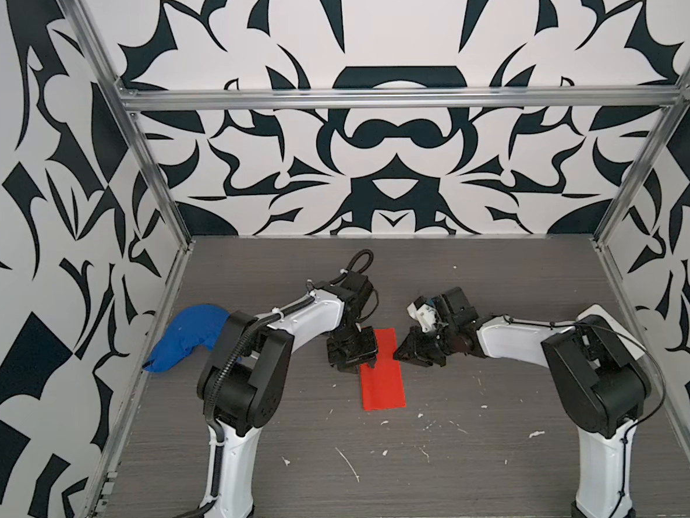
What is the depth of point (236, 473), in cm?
60.2
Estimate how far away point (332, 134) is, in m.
1.05
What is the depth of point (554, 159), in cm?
111.2
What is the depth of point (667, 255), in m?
1.02
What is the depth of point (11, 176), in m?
0.68
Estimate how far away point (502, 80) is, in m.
0.95
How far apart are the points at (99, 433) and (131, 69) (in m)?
0.76
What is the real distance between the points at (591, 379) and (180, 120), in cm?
98.1
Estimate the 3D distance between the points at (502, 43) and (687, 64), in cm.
39.7
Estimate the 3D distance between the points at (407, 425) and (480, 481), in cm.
17.2
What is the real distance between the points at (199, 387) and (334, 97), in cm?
68.2
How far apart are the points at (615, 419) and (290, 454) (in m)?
0.59
